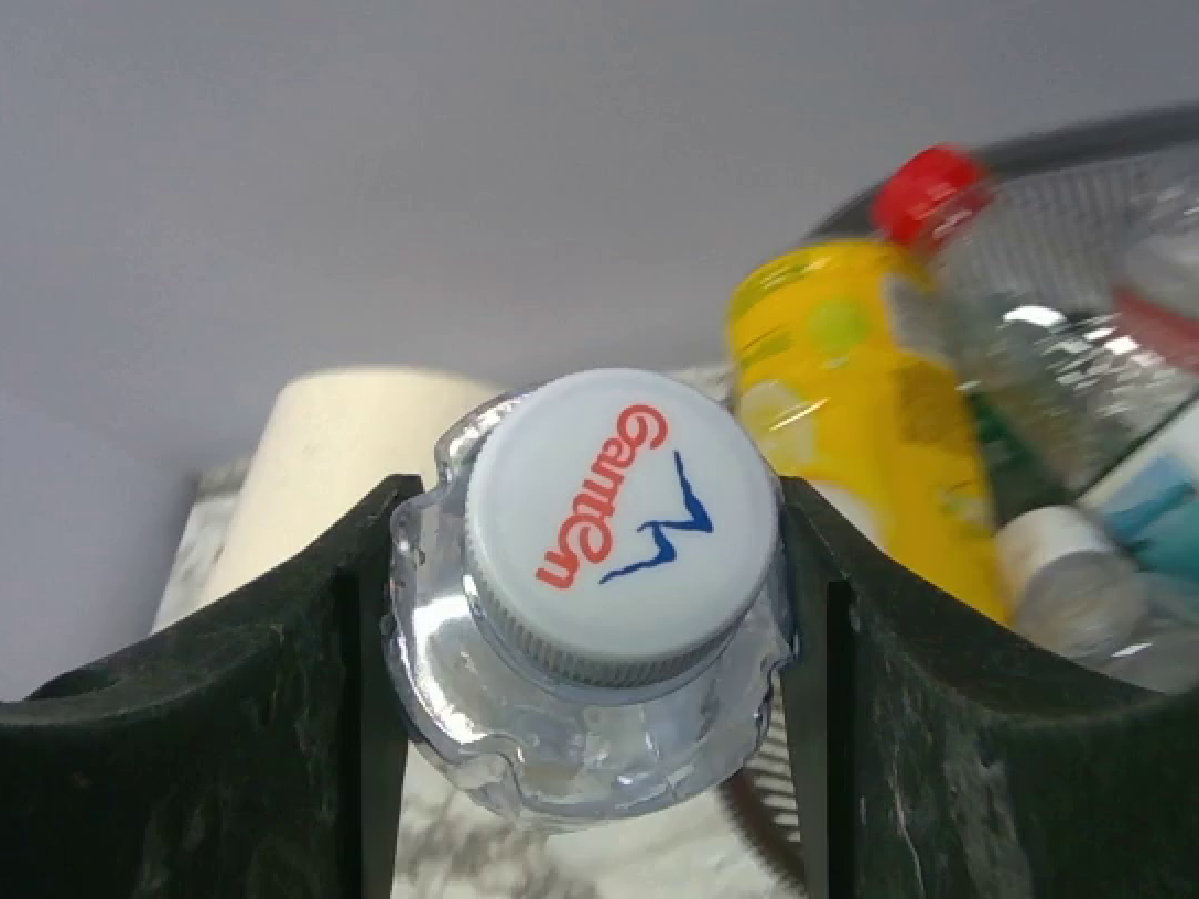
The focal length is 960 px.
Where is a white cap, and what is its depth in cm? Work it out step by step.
Pixel: (620, 485)
Edge pixels: (519, 648), (711, 401)
Size in pixels = √((711 − 519)² + (648 − 401)²) = 313 px
Actual size ≈ 3.7 cm
Depth = focal length × actual size / size in pixels = 960 × 3.7 / 313 = 11.3 cm
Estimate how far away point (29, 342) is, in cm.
80.0
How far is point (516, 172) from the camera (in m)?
0.548
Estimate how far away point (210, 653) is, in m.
0.082
